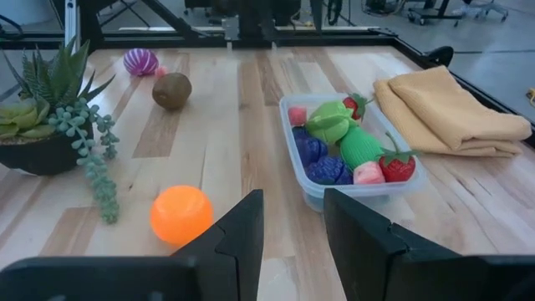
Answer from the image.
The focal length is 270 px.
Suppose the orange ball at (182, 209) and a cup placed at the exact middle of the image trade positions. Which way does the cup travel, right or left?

left

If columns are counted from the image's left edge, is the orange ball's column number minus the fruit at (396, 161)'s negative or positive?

negative

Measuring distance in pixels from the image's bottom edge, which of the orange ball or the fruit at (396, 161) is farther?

the fruit

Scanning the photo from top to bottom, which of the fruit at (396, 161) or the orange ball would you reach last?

the orange ball

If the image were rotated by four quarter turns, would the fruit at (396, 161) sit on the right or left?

right

